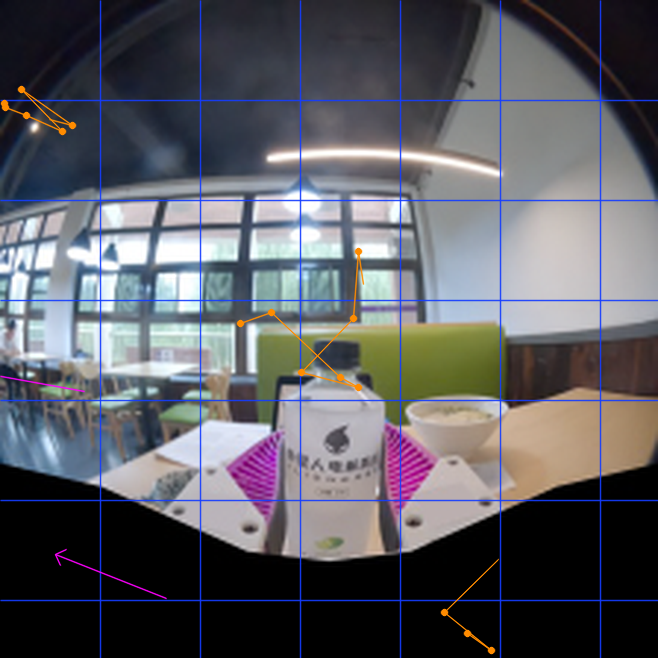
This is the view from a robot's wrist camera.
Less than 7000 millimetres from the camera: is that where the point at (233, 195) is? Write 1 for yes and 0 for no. 1
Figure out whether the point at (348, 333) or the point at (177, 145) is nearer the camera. The point at (348, 333)
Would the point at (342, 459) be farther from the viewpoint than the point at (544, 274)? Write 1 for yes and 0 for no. 0
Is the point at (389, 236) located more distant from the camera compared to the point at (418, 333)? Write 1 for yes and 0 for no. 1
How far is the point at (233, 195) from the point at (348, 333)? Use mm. ~2998 millimetres
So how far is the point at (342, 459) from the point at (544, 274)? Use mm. ~1594 millimetres
